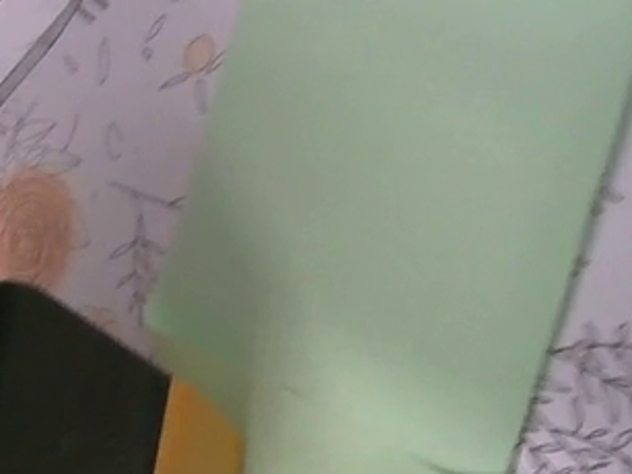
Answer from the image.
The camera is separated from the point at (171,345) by 0.199 metres.
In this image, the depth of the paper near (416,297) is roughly 0.168 metres.
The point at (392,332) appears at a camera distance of 0.170 metres.
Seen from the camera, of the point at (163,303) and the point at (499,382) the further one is the point at (163,303).
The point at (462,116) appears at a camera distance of 0.172 metres.
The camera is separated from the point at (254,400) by 0.184 metres.
